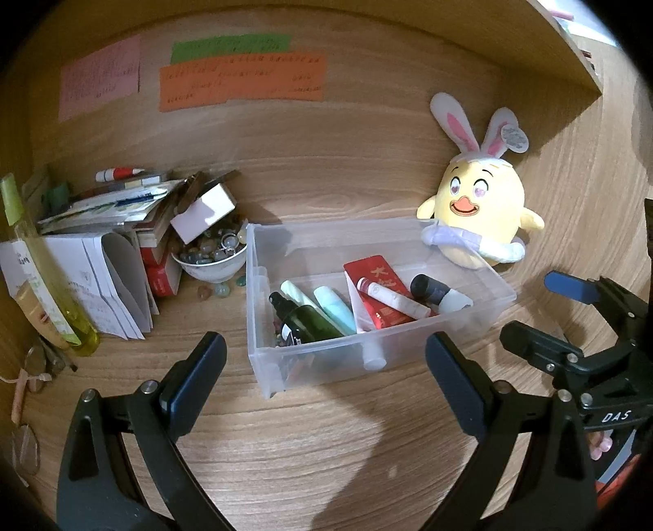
Q1. Could you figure out which of pixel <458, 410> and the desk at <327, 449> is farther away? Reply in plain English.
A1. It would be the desk at <327, 449>.

Q2. does the camera sit more than 10 cm from pixel <169, 399>
A2. no

Q3. Between the desk at <327, 449> and pixel <169, 399>, how far is it? Reply in plain English.
A3. Straight line: 15.3 cm.

Q4. camera to pixel <143, 312> distance pls
Reply in plain English.
A4. 21.9 cm.

Q5. Compare the depth of pixel <405, 75> and pixel <505, 291>; which is closer to the camera? Reply in plain English.
A5. Looks like pixel <505, 291>.

Q6. Calculate the distance from pixel <505, 291> to pixel <405, 75>. Reply in plain English.
A6. 31.3 cm or so.

Q7. What's the camera depth reading for pixel <257, 139>? Reply in plain English.
A7. Roughly 28.5 cm.

